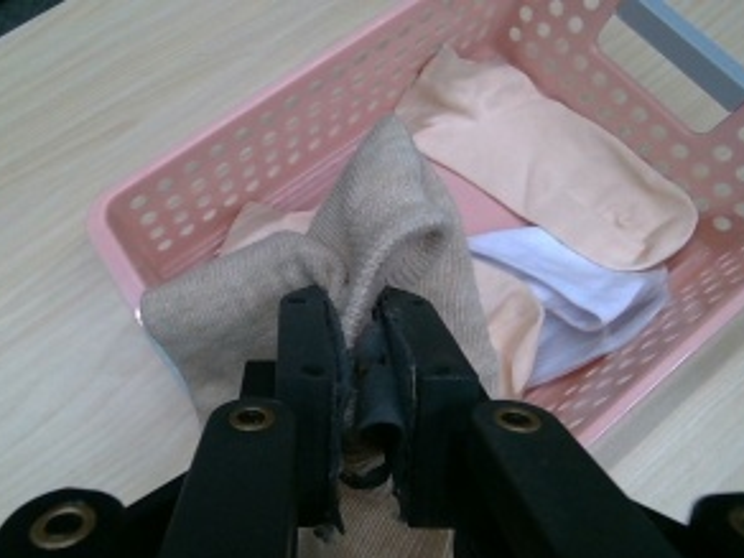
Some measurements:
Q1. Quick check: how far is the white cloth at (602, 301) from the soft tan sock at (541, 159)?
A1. ~10.7 cm

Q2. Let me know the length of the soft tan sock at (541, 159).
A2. Maybe 17.8 cm.

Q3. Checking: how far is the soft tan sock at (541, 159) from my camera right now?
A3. That's 33.9 cm.

